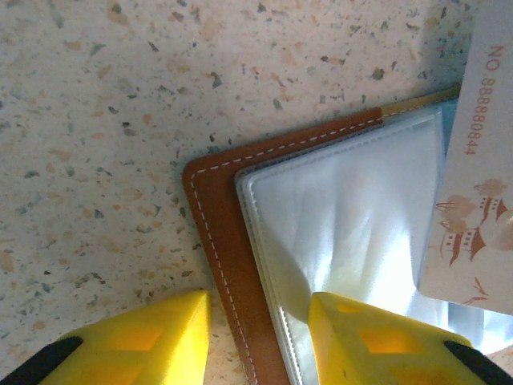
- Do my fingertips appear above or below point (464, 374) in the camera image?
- above
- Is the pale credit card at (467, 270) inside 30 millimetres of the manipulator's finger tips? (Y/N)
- N
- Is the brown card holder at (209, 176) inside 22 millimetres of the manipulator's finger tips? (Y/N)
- N
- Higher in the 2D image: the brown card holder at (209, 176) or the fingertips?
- the brown card holder at (209, 176)
